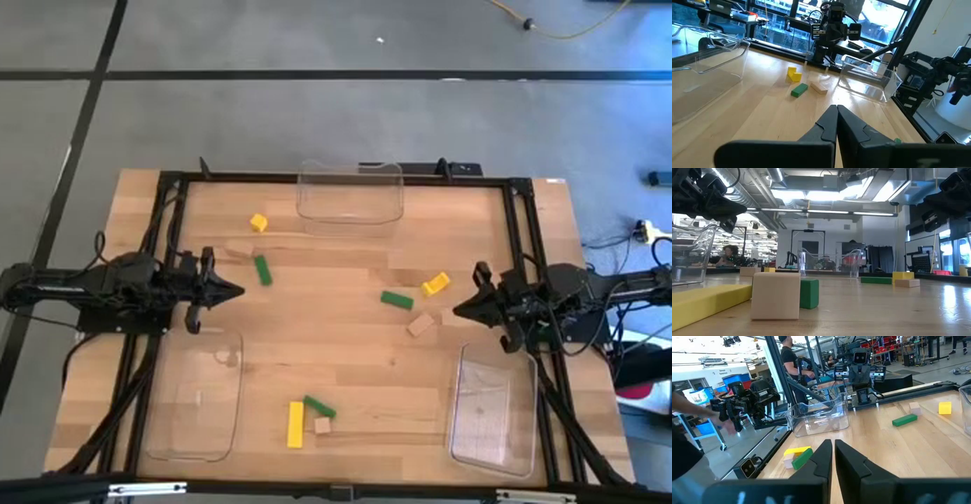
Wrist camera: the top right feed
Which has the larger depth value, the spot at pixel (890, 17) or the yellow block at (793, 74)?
spot at pixel (890, 17)
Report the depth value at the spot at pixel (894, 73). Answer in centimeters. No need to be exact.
66
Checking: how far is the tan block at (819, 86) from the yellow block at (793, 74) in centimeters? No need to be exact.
10
